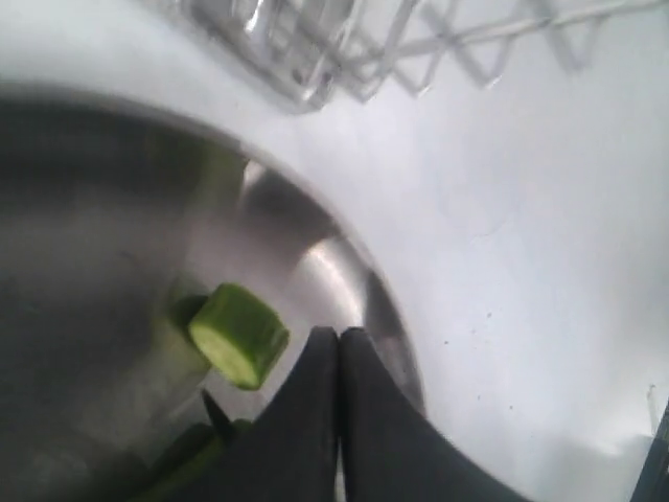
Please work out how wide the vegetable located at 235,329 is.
I'd say 2.5 centimeters.
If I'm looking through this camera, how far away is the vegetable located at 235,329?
About 13.9 centimeters.
